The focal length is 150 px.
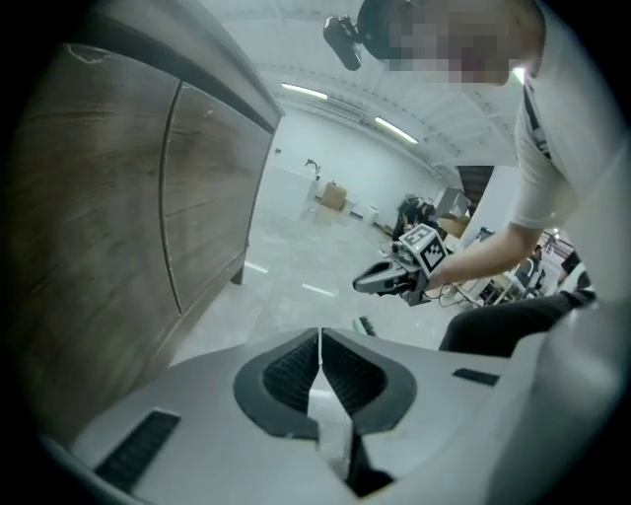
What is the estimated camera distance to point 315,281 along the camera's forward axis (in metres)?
1.021

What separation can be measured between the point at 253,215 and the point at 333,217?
2.093 m

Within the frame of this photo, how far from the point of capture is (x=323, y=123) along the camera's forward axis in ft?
12.215

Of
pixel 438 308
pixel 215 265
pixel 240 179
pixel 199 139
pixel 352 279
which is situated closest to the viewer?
pixel 199 139

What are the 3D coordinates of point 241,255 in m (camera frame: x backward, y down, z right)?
(-0.576, 0.007, -0.322)

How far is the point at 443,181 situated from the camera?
387.9 cm

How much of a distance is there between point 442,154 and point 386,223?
2.691m

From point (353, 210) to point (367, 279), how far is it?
14.441 ft

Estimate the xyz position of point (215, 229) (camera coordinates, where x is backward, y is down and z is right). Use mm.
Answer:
(-336, -65, -266)

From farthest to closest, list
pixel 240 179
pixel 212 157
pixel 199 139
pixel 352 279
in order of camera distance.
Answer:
1. pixel 352 279
2. pixel 240 179
3. pixel 212 157
4. pixel 199 139

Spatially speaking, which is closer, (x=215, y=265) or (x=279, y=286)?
(x=215, y=265)

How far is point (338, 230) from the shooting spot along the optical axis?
250.6 cm

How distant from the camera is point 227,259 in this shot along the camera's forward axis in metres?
0.466

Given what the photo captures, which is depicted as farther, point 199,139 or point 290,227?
point 290,227

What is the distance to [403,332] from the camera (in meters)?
0.900

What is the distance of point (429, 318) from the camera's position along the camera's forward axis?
1.220 meters

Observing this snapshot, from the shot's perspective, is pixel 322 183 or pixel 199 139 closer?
pixel 199 139

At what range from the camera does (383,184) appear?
168.46 inches

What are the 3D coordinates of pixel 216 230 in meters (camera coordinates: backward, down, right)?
(-0.343, -0.063, -0.269)

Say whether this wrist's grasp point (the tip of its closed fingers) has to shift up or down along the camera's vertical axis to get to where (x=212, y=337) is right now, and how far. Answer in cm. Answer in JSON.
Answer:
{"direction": "down", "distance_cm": 25.7}

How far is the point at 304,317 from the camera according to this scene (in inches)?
28.24

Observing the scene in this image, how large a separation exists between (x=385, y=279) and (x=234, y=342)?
565 millimetres

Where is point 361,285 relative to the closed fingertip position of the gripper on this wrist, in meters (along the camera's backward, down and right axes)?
(-0.184, 0.011, 0.080)

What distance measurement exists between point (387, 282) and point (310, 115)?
5.554m

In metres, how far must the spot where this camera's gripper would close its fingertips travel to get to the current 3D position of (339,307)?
0.834

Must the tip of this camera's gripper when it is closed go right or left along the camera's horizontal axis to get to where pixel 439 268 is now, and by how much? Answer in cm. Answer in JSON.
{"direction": "right", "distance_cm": 24.8}
